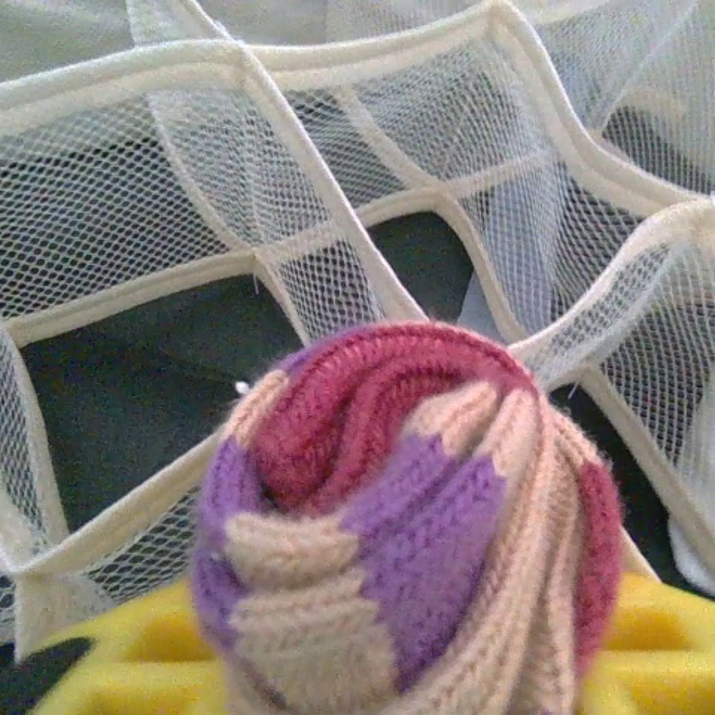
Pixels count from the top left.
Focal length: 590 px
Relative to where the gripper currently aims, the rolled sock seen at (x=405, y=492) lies 1 millimeter to the left and 33 millimeters up.
